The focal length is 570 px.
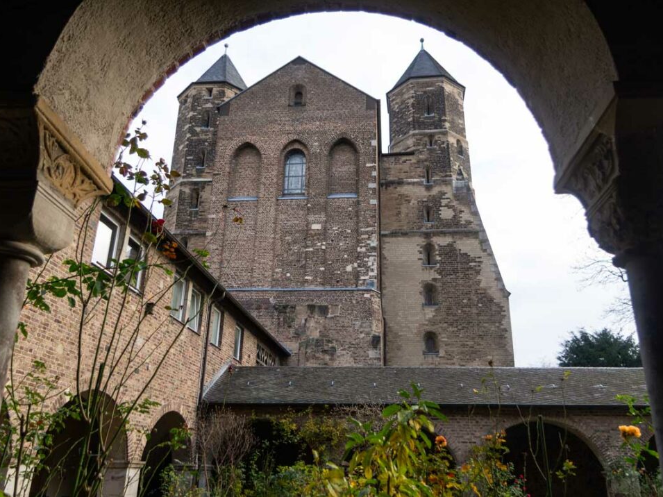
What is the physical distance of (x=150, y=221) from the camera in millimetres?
3591

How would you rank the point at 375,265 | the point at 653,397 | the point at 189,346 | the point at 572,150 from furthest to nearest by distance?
1. the point at 375,265
2. the point at 189,346
3. the point at 572,150
4. the point at 653,397

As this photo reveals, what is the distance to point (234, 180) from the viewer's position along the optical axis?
79.7 feet

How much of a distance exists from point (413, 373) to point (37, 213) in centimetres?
1376

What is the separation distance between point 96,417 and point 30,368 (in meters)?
5.35

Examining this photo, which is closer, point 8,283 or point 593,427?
point 8,283

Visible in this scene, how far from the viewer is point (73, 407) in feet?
14.5

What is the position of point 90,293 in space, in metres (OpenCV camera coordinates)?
(-1.21, 0.23, 2.85)

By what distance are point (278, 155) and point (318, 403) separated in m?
13.5

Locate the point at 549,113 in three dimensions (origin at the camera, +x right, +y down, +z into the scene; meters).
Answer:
(1.26, -0.78, 3.28)

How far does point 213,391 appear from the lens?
13900 mm

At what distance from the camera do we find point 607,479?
416 inches

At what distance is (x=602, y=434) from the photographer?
12.6m

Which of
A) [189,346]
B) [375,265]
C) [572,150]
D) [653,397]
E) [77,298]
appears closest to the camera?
[653,397]

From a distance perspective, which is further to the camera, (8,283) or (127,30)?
(127,30)

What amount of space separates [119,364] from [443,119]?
69.9 ft

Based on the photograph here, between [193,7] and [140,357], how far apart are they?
27.0 feet

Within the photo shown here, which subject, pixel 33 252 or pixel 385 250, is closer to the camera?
pixel 33 252

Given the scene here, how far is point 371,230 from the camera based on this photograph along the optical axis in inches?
878

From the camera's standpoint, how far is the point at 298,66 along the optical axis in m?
25.9

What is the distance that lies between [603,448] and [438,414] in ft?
39.0

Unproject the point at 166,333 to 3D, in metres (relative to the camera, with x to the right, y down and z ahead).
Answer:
(-3.14, 1.62, 10.81)

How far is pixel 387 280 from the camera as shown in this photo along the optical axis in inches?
963
